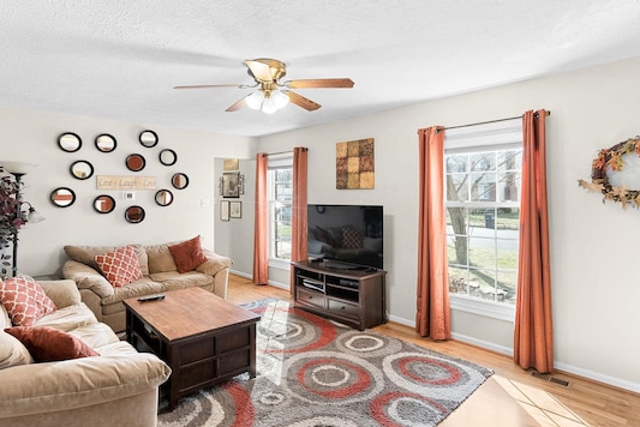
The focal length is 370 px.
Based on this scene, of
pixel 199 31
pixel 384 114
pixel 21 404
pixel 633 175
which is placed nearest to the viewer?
pixel 21 404

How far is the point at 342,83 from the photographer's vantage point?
2.40 m

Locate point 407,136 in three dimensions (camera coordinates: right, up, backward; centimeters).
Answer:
(95, 84, -405)

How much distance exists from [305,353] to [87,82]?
3.06 m

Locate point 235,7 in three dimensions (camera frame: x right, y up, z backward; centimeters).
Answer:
(-44, 109, -194)

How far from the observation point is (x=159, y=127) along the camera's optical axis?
16.8 feet

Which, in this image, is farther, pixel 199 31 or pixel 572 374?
pixel 572 374

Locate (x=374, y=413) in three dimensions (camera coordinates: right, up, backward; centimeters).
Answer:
(35, -129, -243)

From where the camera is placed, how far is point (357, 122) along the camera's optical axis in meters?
4.56

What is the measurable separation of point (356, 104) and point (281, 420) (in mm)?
3026

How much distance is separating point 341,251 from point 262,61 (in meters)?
2.45

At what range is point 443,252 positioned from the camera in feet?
12.2

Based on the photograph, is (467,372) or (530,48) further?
(467,372)

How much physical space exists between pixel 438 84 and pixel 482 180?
1.04 meters

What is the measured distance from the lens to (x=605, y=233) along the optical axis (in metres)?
2.86

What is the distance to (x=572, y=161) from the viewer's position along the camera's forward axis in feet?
9.79

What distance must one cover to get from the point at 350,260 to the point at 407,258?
66cm

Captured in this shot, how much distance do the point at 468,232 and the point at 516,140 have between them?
3.19 ft

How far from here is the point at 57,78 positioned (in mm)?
3068

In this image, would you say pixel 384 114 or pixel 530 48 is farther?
pixel 384 114

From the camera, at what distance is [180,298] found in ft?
11.2

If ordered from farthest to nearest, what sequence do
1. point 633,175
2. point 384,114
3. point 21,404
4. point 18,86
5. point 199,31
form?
point 384,114 → point 18,86 → point 633,175 → point 199,31 → point 21,404

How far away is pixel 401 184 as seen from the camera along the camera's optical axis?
4.13 metres
